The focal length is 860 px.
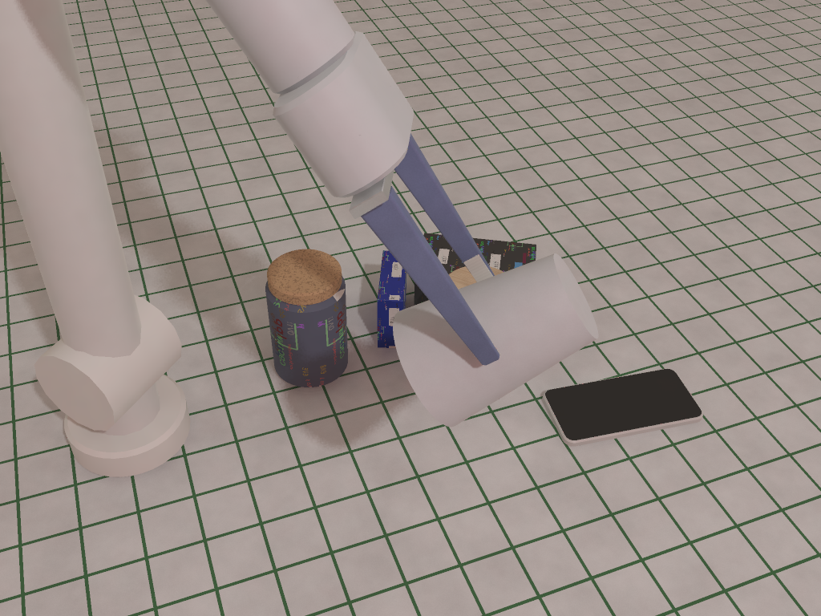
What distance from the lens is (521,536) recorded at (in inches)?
30.06

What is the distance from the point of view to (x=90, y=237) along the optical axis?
0.66 m

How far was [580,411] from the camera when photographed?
2.840 feet

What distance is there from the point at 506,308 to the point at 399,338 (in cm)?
6.9

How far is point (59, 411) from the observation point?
862 millimetres

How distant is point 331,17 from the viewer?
1.416ft

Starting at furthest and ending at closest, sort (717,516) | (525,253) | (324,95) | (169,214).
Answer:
(169,214), (525,253), (717,516), (324,95)

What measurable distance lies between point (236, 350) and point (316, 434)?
15.1 centimetres

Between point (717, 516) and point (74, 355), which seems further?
point (717, 516)

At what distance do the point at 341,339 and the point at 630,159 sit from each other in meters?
0.60

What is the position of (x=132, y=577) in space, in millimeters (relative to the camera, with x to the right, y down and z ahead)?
(-235, 228, 726)

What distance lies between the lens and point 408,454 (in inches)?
32.70

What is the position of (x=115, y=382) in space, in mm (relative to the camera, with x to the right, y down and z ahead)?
(-251, 63, 729)

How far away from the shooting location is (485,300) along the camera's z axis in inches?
20.12

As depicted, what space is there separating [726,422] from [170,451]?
1.811ft

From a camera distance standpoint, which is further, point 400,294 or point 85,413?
point 400,294

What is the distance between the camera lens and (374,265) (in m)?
1.05
